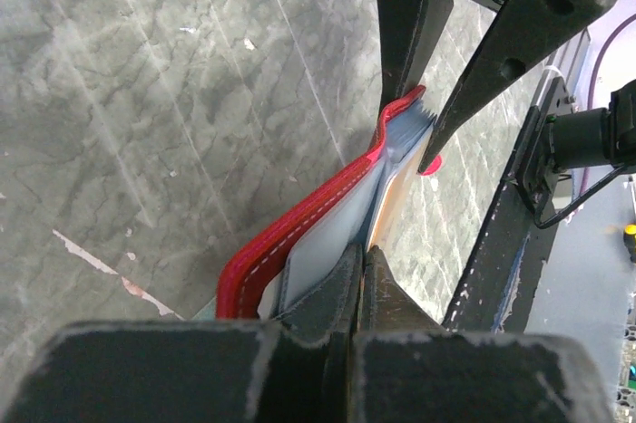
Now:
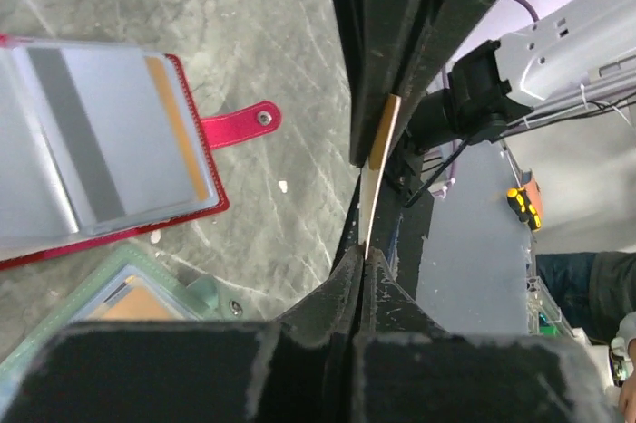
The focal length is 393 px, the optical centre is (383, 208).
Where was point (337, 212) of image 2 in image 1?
[475, 220]
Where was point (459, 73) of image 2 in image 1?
[627, 97]
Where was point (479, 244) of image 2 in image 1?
[590, 278]
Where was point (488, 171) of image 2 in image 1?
[611, 201]
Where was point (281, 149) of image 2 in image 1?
hidden
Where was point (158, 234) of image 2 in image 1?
hidden
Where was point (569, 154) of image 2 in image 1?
out of view
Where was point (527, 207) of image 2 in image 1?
out of view
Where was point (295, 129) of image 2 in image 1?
hidden
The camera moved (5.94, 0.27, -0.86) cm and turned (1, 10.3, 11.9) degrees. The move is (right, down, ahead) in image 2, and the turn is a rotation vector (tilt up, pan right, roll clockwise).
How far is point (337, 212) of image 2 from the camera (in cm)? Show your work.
Match in image 1: (475, 220)
Lens distortion: small
Without the rotation = (475, 220) rotated by (-1, -10.3, -11.9) degrees = (404, 215)
Disparity in x = 404 − 337 = 67 px
Pixels from centre = 404 − 383 = 21 px
Depth = (focal length × move right − pixels from centre × move ahead) ÷ disparity = (393 × 5.94 − 21 × (-0.86)) ÷ 67 = (2334.42 − (-18.06)) ÷ 67 = 2352.48 ÷ 67 = 35.1 cm
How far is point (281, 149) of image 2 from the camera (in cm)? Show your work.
Match in image 1: hidden, so can't triangulate
Depth by eye ≈ 31.4 cm
